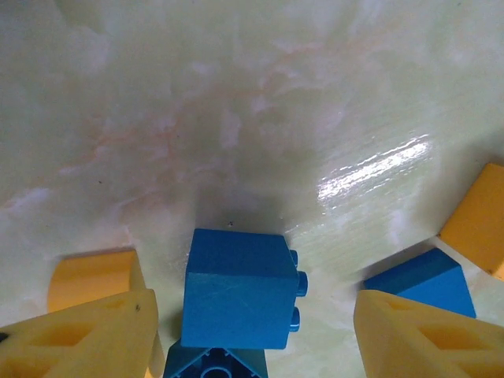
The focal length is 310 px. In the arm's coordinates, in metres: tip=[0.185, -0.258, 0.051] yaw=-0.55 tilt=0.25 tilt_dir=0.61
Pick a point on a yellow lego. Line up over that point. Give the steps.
Yellow lego: pixel (90, 276)
Where the gripper would land: (252, 266)
Offset right in the image ≈ -0.063 m
Offset up in the image ≈ -0.013 m
Image right, in the arm's axes = (cos(yaw), sin(yaw)) = (cos(-0.55), sin(-0.55)) = (0.853, -0.523)
Image up, in the arm's axes = (-sin(yaw), cos(yaw)) = (0.523, 0.853)
Move = offset right × image right + offset up × image up = -0.063 × (0.853, -0.523) + (-0.013) × (0.523, 0.853) = (-0.061, 0.022) m
Goal = tip + move = (0.185, -0.258) + (-0.061, 0.022) = (0.124, -0.236) m
Distance to move = √((-0.061)² + 0.022²) = 0.065 m
Lined up to begin with (within 0.02 m)? 0.065 ≥ 0.02, so no
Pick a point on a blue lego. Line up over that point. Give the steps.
Blue lego: pixel (237, 287)
Where the gripper would land: (252, 266)
Offset right in the image ≈ -0.006 m
Offset up in the image ≈ -0.006 m
Image right, in the arm's axes = (cos(yaw), sin(yaw)) = (cos(-0.55), sin(-0.55)) = (0.853, -0.523)
Image up, in the arm's axes = (-sin(yaw), cos(yaw)) = (0.523, 0.853)
Move = offset right × image right + offset up × image up = -0.006 × (0.853, -0.523) + (-0.006) × (0.523, 0.853) = (-0.008, -0.002) m
Goal = tip + move = (0.185, -0.258) + (-0.008, -0.002) = (0.177, -0.260) m
Distance to move = √((-0.008)² + (-0.002)²) = 0.008 m
Lined up to begin with (within 0.02 m)? 0.008 < 0.02, so yes
